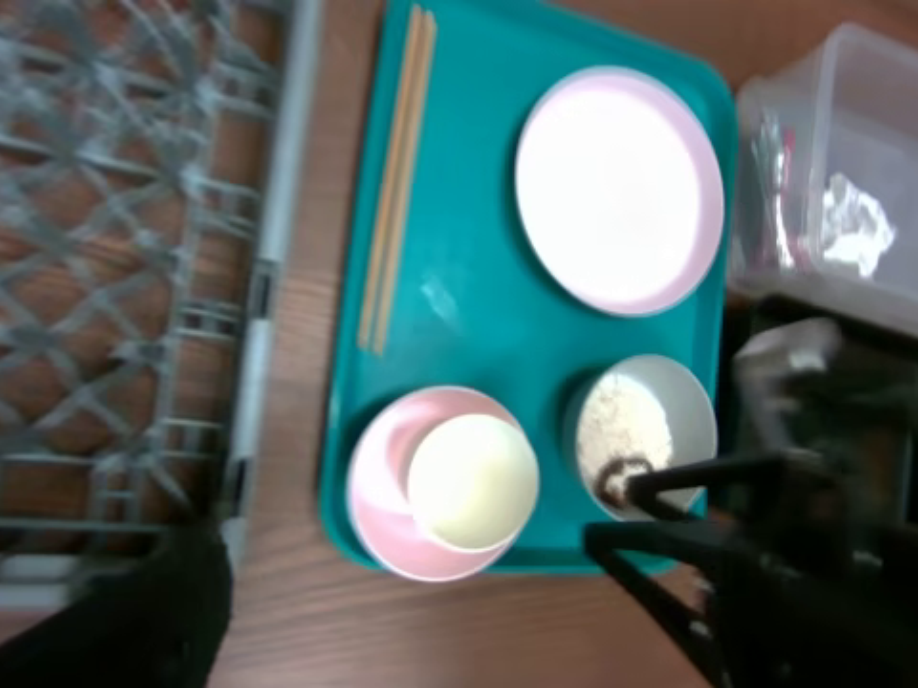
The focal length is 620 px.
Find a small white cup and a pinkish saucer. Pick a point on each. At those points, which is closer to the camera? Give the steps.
Small white cup: pixel (471, 469), depth ≈ 34.6 cm
Pinkish saucer: pixel (394, 543), depth ≈ 38.3 cm
Comparison: 34.6 < 38.3
Answer: small white cup
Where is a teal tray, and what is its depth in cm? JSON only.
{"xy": [494, 333], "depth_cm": 45.0}
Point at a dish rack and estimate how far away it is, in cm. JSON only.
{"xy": [77, 201], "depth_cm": 34.9}
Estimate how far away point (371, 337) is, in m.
0.415
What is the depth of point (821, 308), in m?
0.527
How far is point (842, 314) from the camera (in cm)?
54.3
